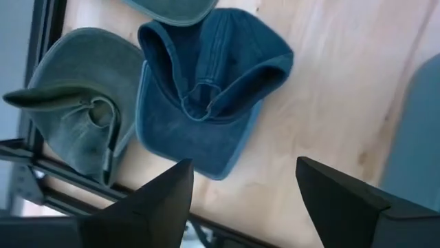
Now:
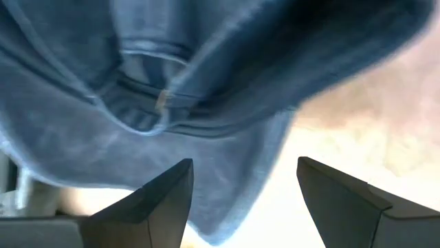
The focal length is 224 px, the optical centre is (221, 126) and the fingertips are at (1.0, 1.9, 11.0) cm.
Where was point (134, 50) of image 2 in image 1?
[203, 82]
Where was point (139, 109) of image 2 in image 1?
[195, 110]
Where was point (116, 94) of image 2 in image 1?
[187, 102]
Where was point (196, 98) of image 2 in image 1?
[223, 106]
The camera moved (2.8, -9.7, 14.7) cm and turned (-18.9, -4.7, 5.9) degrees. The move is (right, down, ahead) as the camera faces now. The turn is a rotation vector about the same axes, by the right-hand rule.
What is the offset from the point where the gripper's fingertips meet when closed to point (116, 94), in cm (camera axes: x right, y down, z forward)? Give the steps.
Match in image 1: (187, 102)
Lens distortion: small
Corrected for the turn = (187, 102) rotated by (18.9, 4.7, -5.9) degrees = (197, 25)
Shift in x = 197 - 116 = 81 px
Pixels from centre = 197 - 221 = -24 px
Depth = (focal length * move right - pixels from centre * move ahead) / shift = (224 * 2.8 - (-24) * 14.7) / 81 = (627.2 - (-352.8)) / 81 = 980 / 81 = 12.1 cm
Right of the camera = (x - centre x) * depth / focal length = (116 - 221) * 12.1 / 224 = -5.7 cm
Down from the camera = (y - centre y) * depth / focal length = (94 - 126) * 12.1 / 224 = -1.7 cm
Offset = (right, down, depth) - fingertips = (-5.7, -1.7, 12.1) - (1.0, 1.9, 11.0) = (-6.7, -3.6, 1.1) cm
Is that point where the fingertips would close? no
